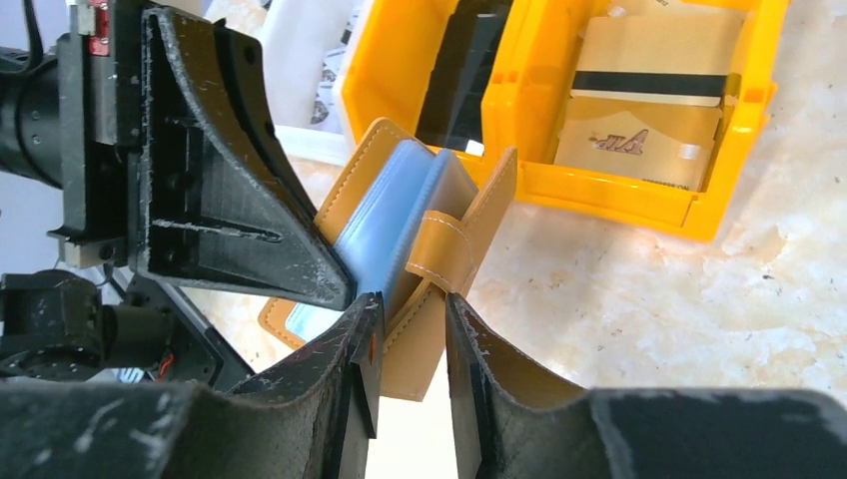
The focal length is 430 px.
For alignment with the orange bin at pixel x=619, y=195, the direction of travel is right.
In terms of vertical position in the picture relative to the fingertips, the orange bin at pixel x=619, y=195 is further up.
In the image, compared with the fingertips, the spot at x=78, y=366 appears lower.
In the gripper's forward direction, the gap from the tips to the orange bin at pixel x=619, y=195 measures 3.7 inches.
